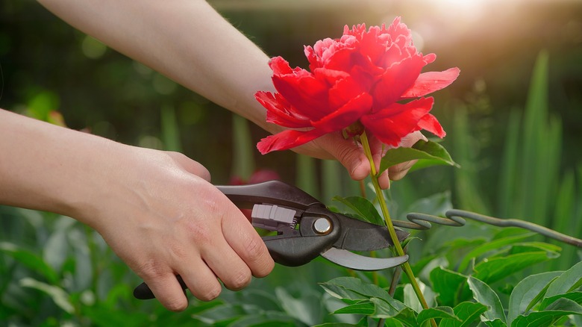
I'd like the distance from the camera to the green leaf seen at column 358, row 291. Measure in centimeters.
73.9 cm.
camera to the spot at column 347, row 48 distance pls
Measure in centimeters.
72.3 cm.
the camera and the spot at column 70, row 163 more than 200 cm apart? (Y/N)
N.
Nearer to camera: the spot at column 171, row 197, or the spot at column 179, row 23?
The spot at column 171, row 197.
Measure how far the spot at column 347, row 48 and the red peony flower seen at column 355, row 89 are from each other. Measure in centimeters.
3.0 cm.
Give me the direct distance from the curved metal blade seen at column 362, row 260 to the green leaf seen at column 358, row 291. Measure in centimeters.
6.8 cm.
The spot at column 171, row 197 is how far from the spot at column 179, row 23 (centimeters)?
26.1 cm.
